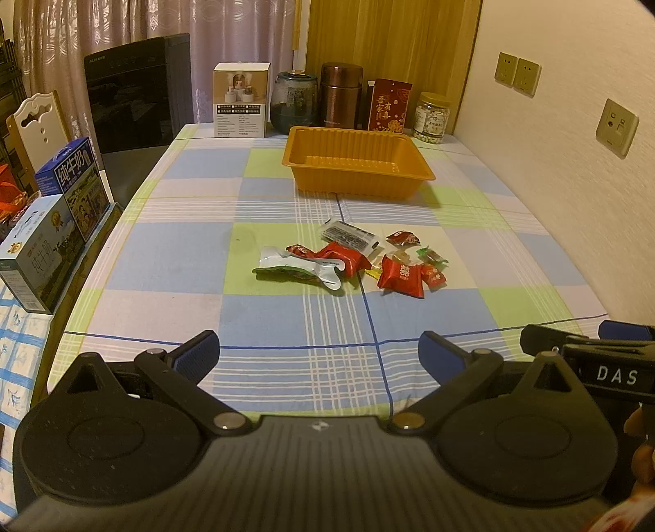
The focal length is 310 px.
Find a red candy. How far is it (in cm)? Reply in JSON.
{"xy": [399, 278], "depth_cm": 37.3}
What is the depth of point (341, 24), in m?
0.643
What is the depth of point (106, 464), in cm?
3.7
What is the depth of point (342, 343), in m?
0.328
